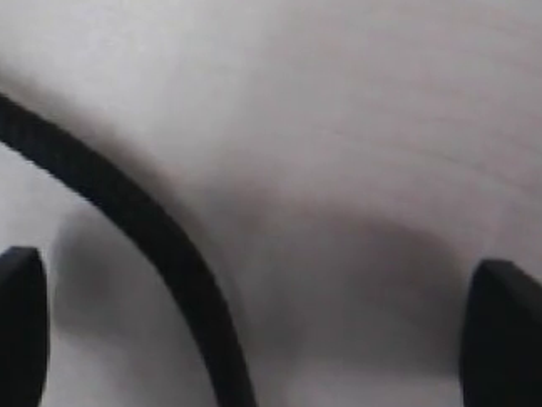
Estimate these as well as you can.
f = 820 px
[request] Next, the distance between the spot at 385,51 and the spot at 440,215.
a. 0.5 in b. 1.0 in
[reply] b
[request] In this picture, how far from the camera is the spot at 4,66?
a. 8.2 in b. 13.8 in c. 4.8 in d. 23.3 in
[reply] c
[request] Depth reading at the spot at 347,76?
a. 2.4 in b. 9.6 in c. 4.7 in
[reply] c
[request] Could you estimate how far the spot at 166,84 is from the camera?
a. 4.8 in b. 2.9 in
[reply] a
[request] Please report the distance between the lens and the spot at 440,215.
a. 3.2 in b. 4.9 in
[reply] b
